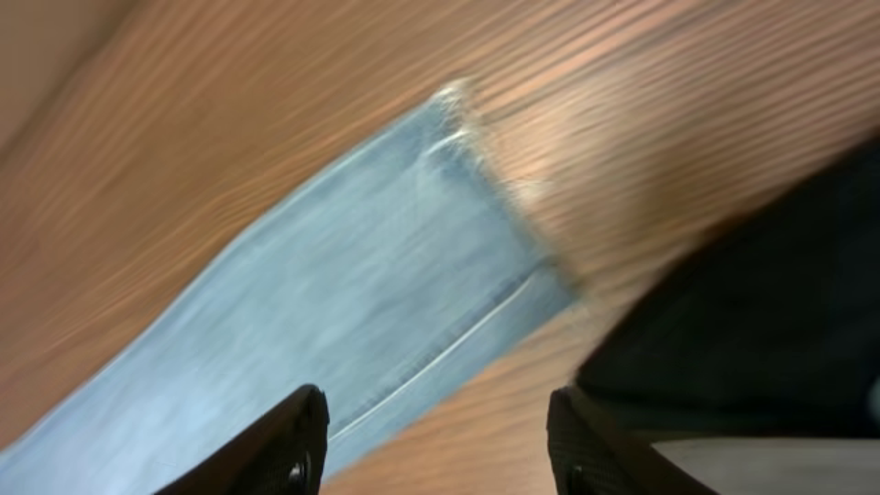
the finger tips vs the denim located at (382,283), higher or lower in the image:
lower
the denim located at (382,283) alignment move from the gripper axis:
left: 0.032 m / down: 0.056 m
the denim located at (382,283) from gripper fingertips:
0.166 m
